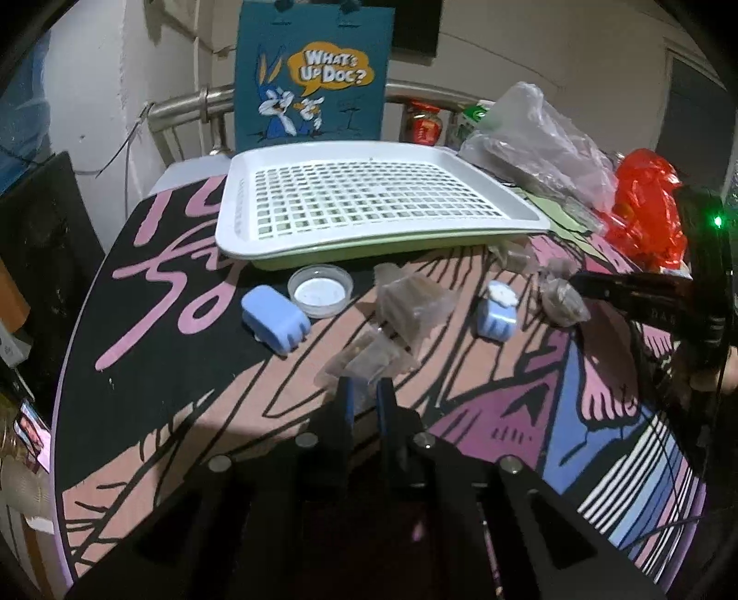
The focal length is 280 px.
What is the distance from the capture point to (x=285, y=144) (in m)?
0.400

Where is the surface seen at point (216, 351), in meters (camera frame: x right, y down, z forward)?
(-0.087, 0.023, 0.147)

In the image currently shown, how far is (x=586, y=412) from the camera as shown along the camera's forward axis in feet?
0.447

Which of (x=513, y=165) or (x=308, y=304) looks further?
(x=513, y=165)

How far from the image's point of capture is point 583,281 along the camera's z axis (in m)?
0.181

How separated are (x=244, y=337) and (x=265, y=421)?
0.182ft

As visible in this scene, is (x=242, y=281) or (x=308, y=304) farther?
(x=242, y=281)

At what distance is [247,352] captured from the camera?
0.150m

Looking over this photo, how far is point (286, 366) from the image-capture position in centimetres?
14.7

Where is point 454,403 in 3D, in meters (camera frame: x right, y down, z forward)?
(0.047, 0.049, 0.141)

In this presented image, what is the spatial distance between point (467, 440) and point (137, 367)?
19.4 cm

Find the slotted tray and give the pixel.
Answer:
(369, 203)

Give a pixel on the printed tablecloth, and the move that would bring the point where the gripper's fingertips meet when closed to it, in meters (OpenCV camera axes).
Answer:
[485, 415], offset (0.065, 0.021, 0.006)

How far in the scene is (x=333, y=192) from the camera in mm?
279

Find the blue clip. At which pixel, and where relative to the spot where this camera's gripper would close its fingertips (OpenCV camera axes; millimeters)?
(275, 318), offset (-46, -31, 8)

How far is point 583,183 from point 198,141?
41.83 inches

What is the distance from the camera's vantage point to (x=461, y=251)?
24.2cm

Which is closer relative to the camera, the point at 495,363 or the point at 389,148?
the point at 495,363

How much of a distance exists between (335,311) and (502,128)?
50.0 centimetres

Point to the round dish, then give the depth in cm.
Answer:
[320, 290], 18.7 cm

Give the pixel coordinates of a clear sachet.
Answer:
(369, 357)

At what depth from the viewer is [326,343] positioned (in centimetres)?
16.1
